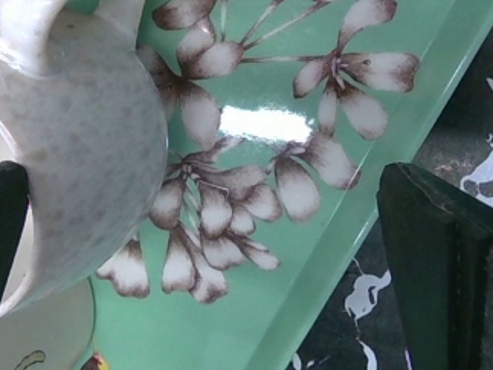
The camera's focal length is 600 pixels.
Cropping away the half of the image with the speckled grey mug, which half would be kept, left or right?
right

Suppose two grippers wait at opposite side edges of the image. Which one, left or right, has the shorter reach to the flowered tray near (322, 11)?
right

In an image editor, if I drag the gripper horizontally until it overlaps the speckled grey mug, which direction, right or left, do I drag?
left

